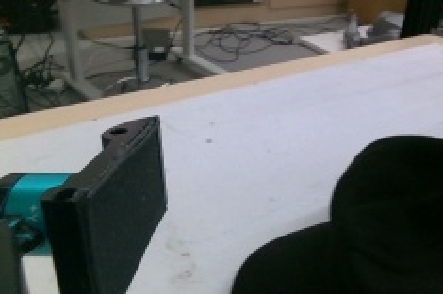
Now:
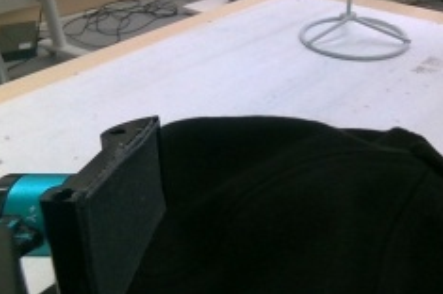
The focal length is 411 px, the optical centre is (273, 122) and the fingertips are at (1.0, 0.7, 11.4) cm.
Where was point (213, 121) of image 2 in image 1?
[428, 140]
